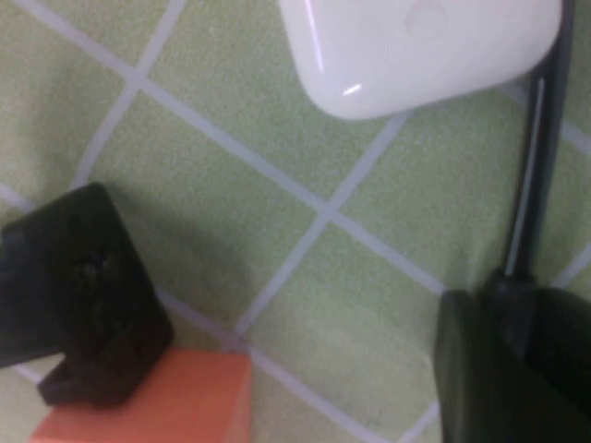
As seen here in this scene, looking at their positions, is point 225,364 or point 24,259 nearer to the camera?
point 24,259

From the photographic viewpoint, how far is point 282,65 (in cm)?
11.1

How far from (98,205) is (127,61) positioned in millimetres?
30

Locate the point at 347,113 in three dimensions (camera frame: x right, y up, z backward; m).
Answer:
(0.009, 0.020, -0.096)

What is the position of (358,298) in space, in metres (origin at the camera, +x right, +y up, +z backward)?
(0.015, -0.015, -0.125)

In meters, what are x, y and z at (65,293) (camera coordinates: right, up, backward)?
(-0.042, -0.011, -0.104)

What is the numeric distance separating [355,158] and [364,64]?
2.7 centimetres

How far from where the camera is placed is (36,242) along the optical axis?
101 mm

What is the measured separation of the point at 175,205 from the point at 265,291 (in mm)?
28

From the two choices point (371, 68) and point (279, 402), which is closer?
point (371, 68)

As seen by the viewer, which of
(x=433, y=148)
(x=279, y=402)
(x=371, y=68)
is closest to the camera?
(x=371, y=68)

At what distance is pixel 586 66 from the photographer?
108mm

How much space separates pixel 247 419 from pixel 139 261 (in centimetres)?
4.4

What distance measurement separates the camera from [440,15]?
8.8 centimetres

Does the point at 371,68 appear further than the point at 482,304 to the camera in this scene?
No

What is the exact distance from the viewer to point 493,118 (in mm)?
111

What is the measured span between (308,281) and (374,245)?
1.7 centimetres

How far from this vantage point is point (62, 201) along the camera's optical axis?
109 millimetres

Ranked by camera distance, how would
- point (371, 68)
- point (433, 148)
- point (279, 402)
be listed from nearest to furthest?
point (371, 68)
point (433, 148)
point (279, 402)

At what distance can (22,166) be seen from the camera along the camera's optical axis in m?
0.123

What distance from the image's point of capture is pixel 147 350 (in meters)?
0.121

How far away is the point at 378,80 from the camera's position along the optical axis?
0.092m

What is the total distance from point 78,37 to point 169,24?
0.019 metres
